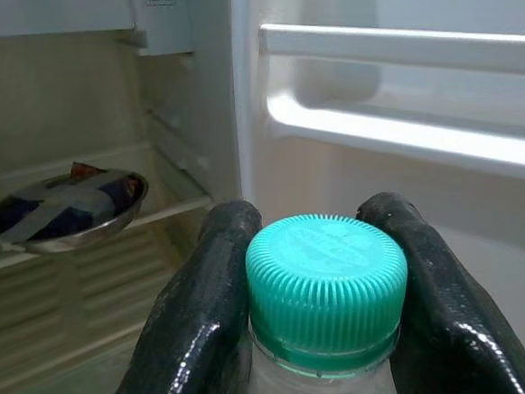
gripper opening for the green cap	28 millimeters
the fridge vs the green cap farther	the fridge
